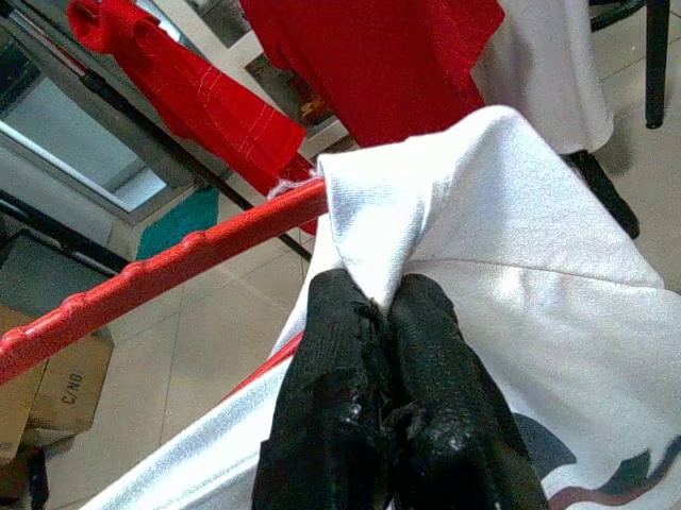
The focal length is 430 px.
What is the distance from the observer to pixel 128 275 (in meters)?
0.12

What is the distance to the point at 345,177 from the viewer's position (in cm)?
8.8

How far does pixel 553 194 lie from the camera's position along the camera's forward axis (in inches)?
4.46

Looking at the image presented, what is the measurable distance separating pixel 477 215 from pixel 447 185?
0.082ft

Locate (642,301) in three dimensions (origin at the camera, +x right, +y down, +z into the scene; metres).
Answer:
(0.091, 0.015, 0.127)

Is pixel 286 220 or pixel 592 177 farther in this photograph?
pixel 592 177

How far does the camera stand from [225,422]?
122mm

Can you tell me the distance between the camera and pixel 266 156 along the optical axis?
0.64 meters

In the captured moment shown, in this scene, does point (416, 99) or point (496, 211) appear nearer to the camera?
point (496, 211)

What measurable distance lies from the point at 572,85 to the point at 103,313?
2.364ft

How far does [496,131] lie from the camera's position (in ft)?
0.34

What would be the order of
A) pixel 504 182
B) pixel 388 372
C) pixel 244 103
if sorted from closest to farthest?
pixel 388 372 < pixel 504 182 < pixel 244 103

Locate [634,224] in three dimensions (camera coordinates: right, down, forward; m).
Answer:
(0.551, -0.050, 0.788)

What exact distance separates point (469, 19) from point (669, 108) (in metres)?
0.60

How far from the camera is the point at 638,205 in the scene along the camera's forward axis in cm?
80.6

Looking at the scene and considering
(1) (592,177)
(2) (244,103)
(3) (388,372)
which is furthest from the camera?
(1) (592,177)

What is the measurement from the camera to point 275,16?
700 mm

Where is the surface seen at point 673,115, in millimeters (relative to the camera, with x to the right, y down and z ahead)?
(666, -273, 843)

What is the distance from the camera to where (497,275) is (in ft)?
0.39

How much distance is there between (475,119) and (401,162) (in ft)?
0.09

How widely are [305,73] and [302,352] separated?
789 mm

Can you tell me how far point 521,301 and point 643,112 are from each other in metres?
1.00

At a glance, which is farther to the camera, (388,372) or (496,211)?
(496,211)
